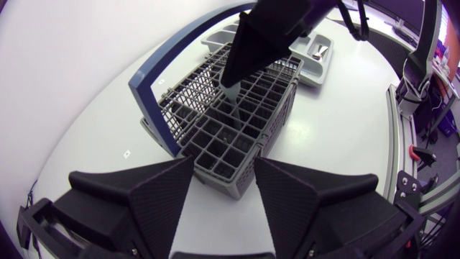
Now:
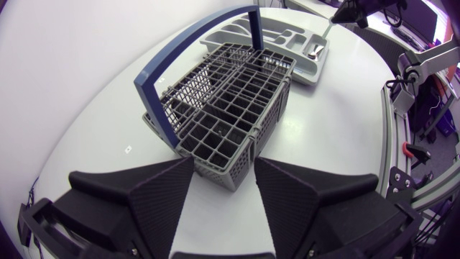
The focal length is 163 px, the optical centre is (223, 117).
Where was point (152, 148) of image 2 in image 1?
[151, 153]
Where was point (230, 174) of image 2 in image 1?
[236, 184]
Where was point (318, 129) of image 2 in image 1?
[325, 132]
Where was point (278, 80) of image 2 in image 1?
[286, 81]
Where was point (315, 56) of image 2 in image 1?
[319, 57]
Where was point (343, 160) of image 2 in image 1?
[350, 165]
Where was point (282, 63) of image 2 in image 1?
[288, 64]
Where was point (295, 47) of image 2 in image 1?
[299, 48]
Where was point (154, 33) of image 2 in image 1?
[154, 33]
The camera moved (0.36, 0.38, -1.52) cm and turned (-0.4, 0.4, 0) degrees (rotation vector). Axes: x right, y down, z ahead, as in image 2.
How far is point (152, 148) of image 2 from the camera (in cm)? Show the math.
Match in image 1: (151, 153)
Lens distortion: too large to triangulate
Depth ≈ 32.2 cm
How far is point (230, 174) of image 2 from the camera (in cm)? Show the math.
Match in image 1: (236, 184)
Lens distortion: small
Corrected for the turn = (236, 184) rotated by (0.4, -0.4, 0) degrees = (235, 183)
Shift in y = 183 - 174 = 9 px, too small to triangulate
Depth ≈ 16.8 cm
